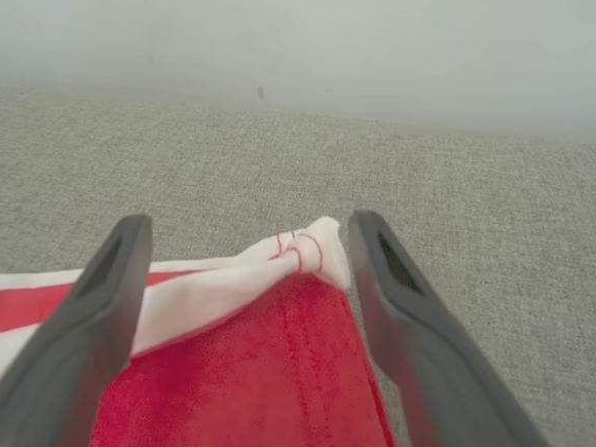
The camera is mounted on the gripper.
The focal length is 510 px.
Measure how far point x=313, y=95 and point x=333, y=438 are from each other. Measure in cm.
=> approximately 31.4cm
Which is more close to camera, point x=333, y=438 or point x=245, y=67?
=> point x=333, y=438
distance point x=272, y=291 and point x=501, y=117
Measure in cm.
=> approximately 29.9cm
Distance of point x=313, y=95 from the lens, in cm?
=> approximately 40.0cm
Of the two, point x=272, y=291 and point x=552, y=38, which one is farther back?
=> point x=552, y=38
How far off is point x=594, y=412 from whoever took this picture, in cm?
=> approximately 13.4cm
